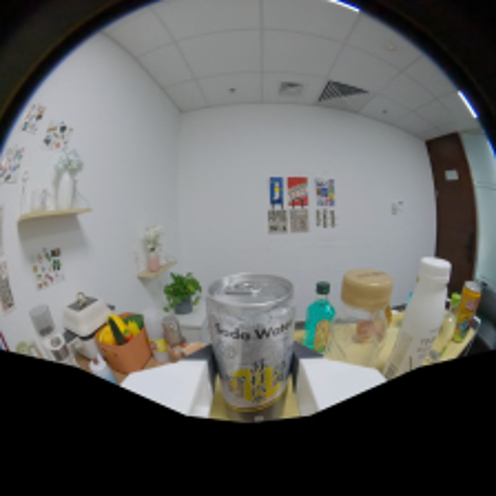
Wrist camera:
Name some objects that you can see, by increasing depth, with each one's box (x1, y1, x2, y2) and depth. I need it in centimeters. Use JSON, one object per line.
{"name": "clear jar with tan lid", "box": [326, 270, 392, 368], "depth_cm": 10.6}
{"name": "green glass bottle", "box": [303, 281, 334, 354], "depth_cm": 22.1}
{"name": "brown basket", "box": [95, 328, 153, 374], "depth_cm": 47.5}
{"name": "yellow banana", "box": [108, 314, 128, 332], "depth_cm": 51.9}
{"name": "white bottle", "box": [144, 308, 168, 363], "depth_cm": 57.3}
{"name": "pink flower vase", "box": [148, 252, 159, 272], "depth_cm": 125.2}
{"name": "green potted plant", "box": [164, 272, 202, 314], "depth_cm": 126.5}

